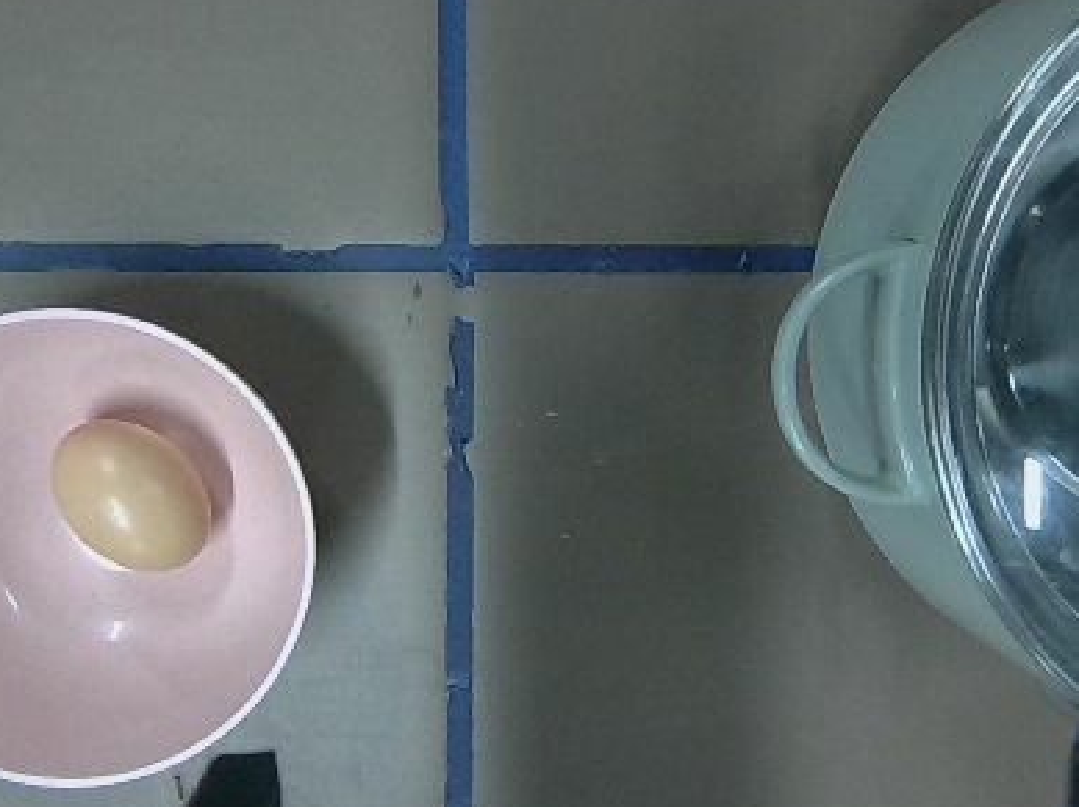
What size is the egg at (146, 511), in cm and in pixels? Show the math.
True span ≈ 5.8 cm
Edges: (68, 433), (192, 556)
Span in the image = √((192 − 68)² + (556 − 433)²) = 175 px
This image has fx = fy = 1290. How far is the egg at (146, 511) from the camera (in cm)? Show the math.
Depth = focal length × true span ÷ span in the image = 1290 × 5.8 ÷ 175 = 42.8 cm
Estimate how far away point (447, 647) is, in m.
0.472
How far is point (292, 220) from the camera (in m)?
0.458
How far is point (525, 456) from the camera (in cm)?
46.9
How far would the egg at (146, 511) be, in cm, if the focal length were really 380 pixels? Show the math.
Depth = focal length × true span ÷ span in the image = 380 × 5.8 ÷ 175 = 12.6 cm
